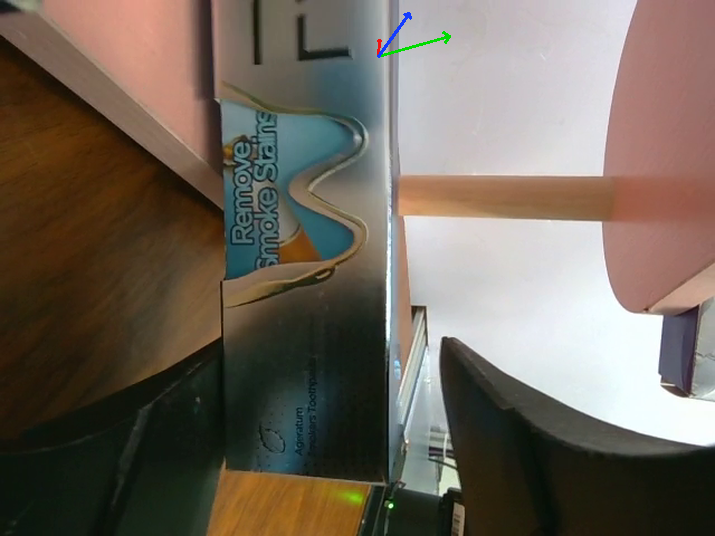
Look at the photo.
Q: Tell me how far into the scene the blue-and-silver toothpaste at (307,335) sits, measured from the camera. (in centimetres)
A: 11.3
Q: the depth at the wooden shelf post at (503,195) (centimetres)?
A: 29.4
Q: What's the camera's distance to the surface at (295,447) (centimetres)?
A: 11.5
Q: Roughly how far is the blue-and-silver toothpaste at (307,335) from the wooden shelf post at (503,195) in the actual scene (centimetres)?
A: 22.1
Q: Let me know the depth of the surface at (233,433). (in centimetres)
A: 11.7
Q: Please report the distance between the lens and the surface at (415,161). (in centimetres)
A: 53.5
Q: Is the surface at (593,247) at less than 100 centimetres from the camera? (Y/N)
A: Y.
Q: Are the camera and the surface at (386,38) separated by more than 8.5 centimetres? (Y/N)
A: Y.
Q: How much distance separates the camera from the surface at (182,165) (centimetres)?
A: 13.2
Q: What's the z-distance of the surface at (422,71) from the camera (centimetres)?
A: 47.7
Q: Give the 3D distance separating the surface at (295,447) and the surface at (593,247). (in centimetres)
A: 53.1
